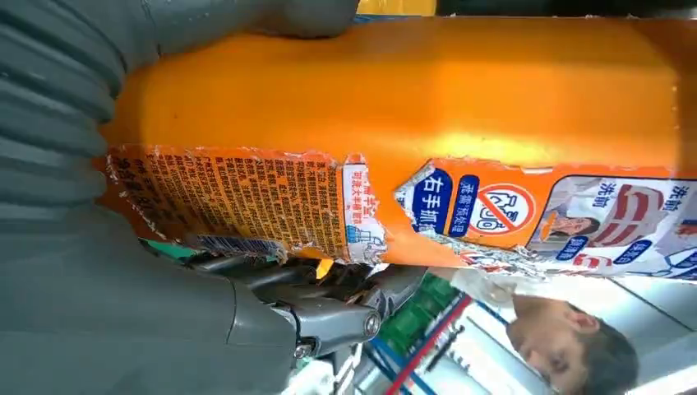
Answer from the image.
Operator: What's the distance to the point at x=515, y=152 from the camera position?
Robot: around 3.6 in
Operator: How far is the point at x=494, y=149 away from the point at x=583, y=147?
Robot: around 0.8 in
Operator: How far into the scene is the point at x=583, y=147, counting from the camera?
Robot: around 3.5 in
